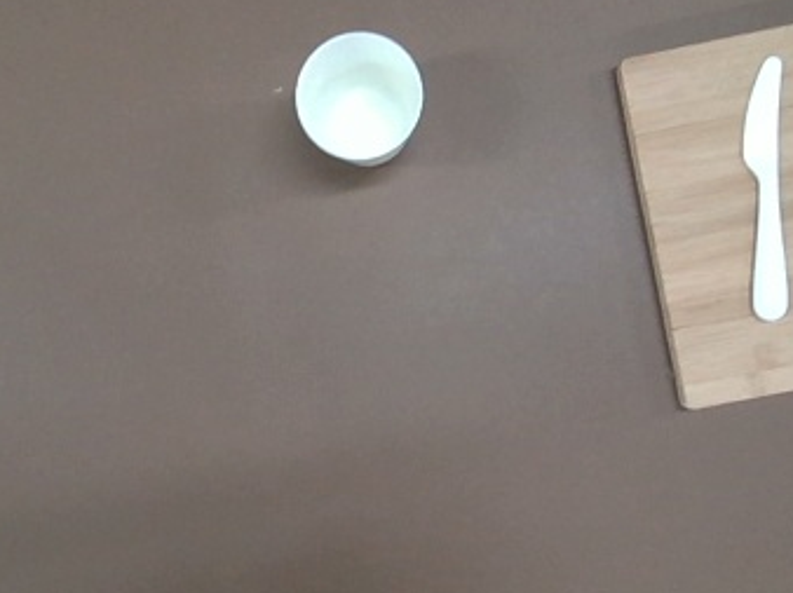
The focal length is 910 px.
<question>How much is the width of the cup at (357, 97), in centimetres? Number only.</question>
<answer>7.6</answer>
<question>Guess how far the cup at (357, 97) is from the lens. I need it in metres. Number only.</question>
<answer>0.564</answer>
